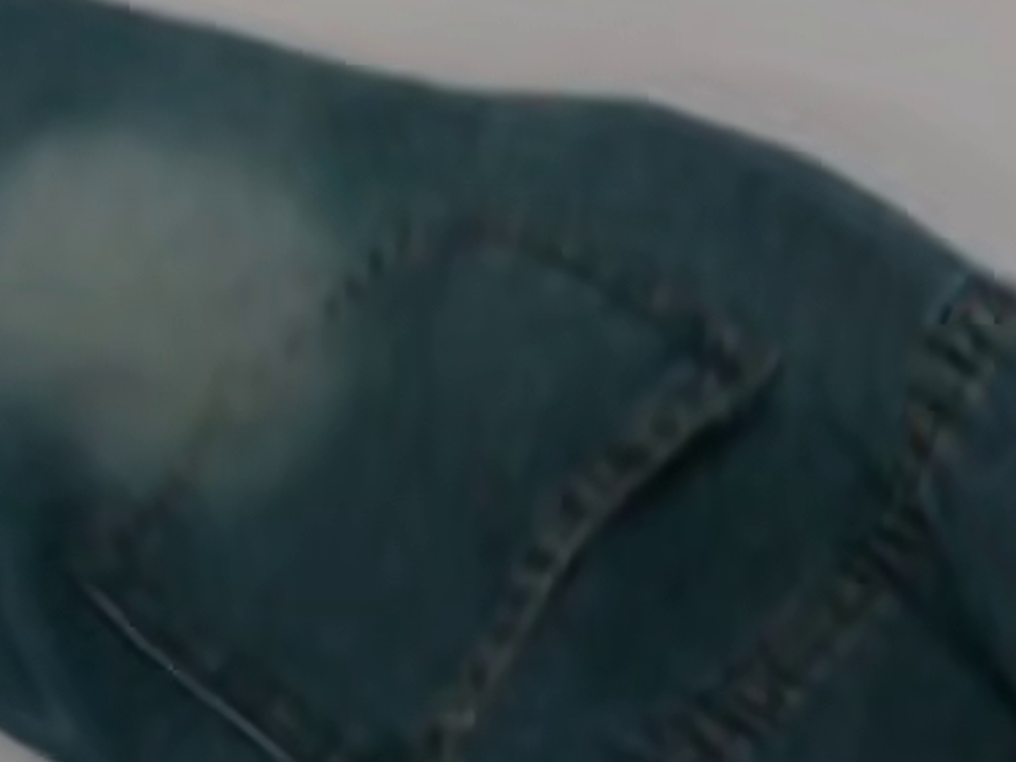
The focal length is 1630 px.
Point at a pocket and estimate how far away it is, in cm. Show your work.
Location: (341, 576)
Edge pixels: (224, 717), (586, 252)
Size in pixels = √((586 - 224)² + (717 - 252)²) = 589 px
Real size ≈ 12.3 cm
Depth = focal length · real size / size in pixels = 1630 · 12.3 / 589 = 34.0 cm
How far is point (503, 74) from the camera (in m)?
0.41
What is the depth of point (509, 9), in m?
0.42
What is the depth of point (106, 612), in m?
0.34
